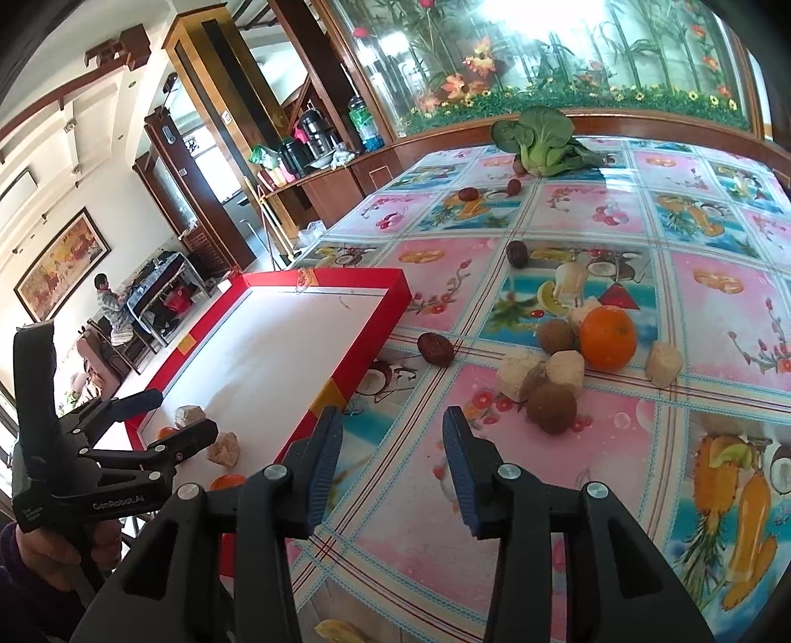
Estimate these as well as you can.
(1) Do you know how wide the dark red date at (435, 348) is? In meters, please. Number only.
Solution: 0.027
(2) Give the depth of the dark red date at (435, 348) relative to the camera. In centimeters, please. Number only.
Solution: 19.0
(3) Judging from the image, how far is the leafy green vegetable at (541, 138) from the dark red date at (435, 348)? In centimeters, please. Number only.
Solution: 34.2
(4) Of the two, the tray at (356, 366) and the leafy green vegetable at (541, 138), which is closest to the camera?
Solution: tray
